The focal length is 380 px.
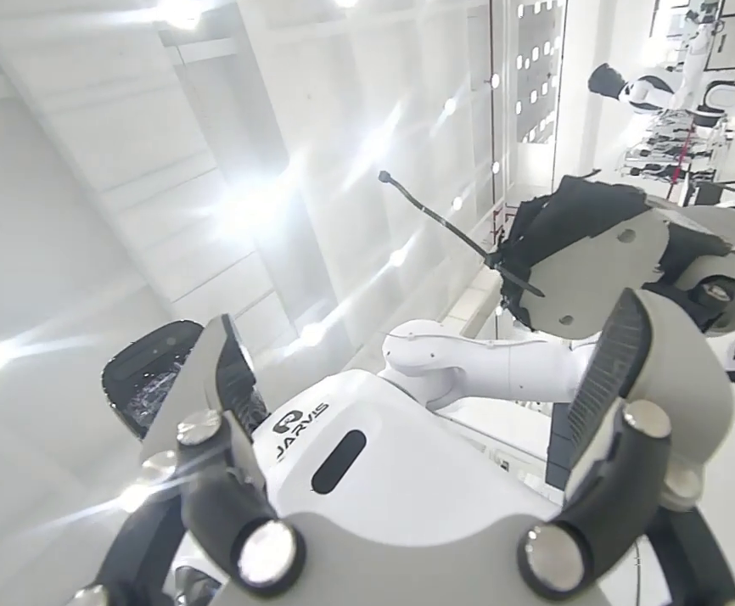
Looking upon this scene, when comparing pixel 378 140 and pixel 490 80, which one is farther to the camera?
pixel 490 80

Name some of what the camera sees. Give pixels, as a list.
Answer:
- zip tie (436, 216)

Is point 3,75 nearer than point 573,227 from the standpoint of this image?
No

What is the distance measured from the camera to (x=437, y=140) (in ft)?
18.37

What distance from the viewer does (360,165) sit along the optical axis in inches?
178.31

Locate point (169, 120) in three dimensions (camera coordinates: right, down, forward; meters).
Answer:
(-1.339, -1.271, 2.775)

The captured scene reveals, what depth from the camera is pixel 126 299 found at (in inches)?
124.73

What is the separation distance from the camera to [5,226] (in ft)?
8.43

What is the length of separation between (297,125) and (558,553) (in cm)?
397.2

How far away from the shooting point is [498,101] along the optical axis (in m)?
6.48

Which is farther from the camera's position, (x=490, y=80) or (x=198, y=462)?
(x=490, y=80)

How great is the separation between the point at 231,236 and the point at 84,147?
1167 mm

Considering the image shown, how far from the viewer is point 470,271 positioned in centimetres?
714.6

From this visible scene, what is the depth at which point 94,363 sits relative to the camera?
313.1cm

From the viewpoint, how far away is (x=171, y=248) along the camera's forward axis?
3084 mm

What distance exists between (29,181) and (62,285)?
679 mm

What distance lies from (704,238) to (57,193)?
3390mm

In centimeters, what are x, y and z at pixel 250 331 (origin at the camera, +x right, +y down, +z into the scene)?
(-107.6, 25.8, 382.1)
